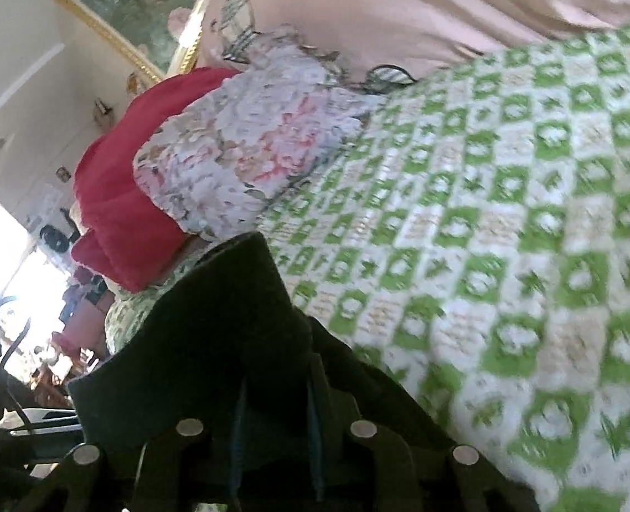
[request] Find the distance between the spot at <239, 11> and the camera. (in centimetres) Round it. Answer in a sentence.
[reply] I'd estimate 53cm.
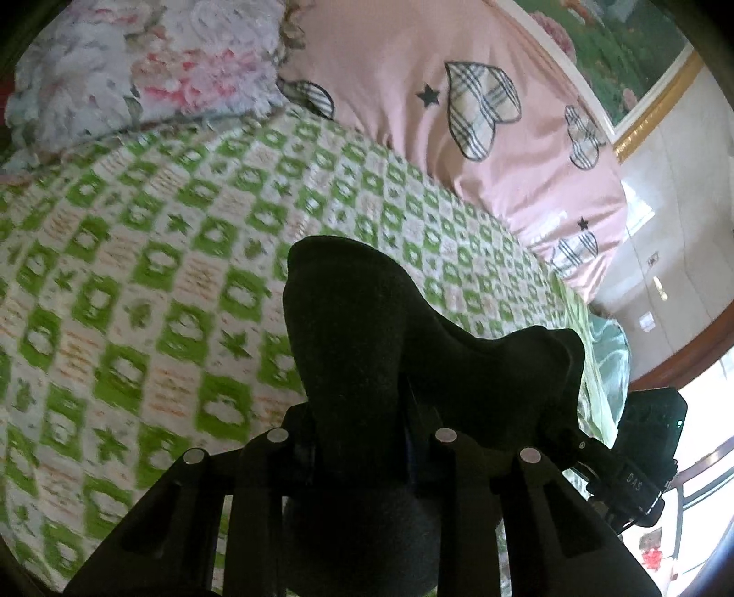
[request] Find the distance between the spot at <469, 388> and the camera. (in centimetres) Round it. Answer in a sentence.
[reply] I'd estimate 14cm.
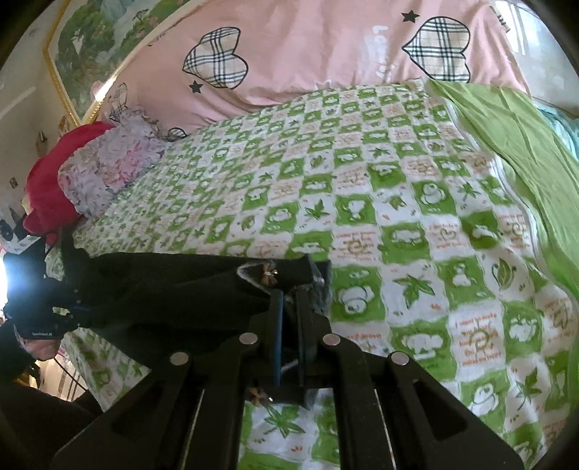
[request] Find the distance between the spot at <309, 128> and the camera. (in centimetres) Round it. Answer in a sentence.
[reply] I'd estimate 37cm.
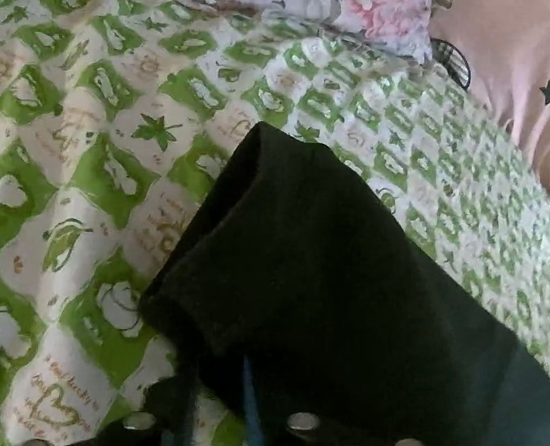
[request] Find the distance between the spot at <428, 111> and the camera. (in centimetres) Round it. Answer in a sentence.
[reply] I'd estimate 41cm.
